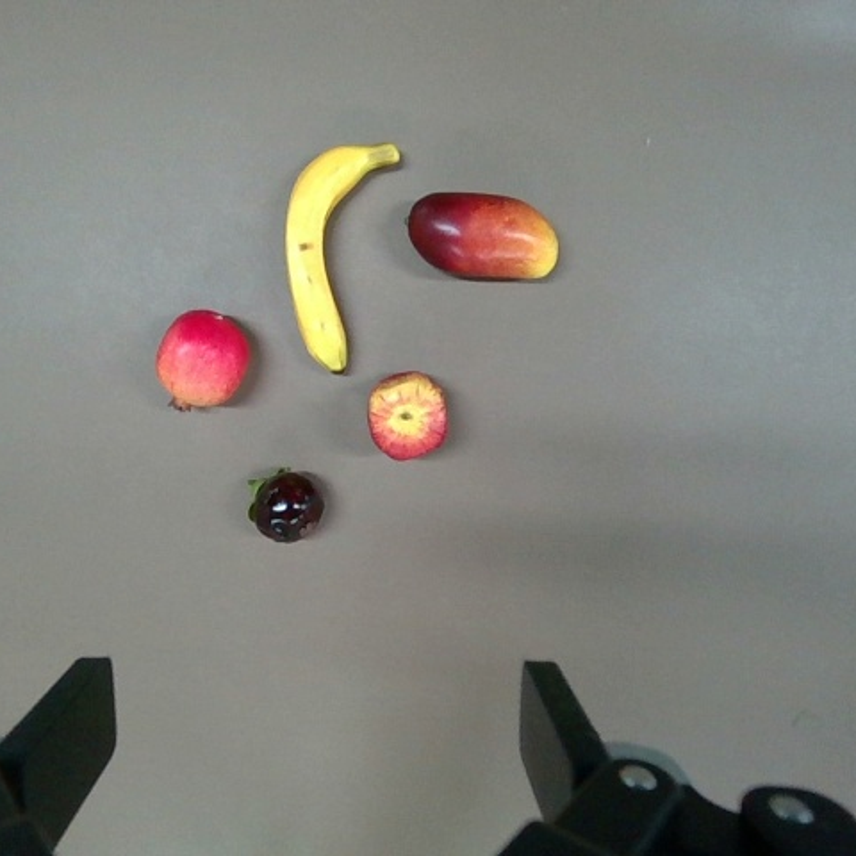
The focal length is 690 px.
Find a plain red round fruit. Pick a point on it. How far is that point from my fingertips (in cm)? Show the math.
Where the fingertips would meet: at (317, 696), depth ≈ 16.4 cm
Plain red round fruit: at (202, 355), depth ≈ 55.0 cm
Forward = object depth − fingertip depth = 55.0 − 16.4 = 38.6 cm
Right of the fingertips ≈ -11.5 cm
Down from the fingertips ≈ -12.6 cm
Total distance = √(forward² + right² + down²) = √(38.6² + (-11.5)² + (-12.6)²) = 42.2 cm
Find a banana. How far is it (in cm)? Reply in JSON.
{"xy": [341, 168], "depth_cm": 55.7}
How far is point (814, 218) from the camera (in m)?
0.567
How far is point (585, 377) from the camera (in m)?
0.596
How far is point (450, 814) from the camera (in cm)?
65.7
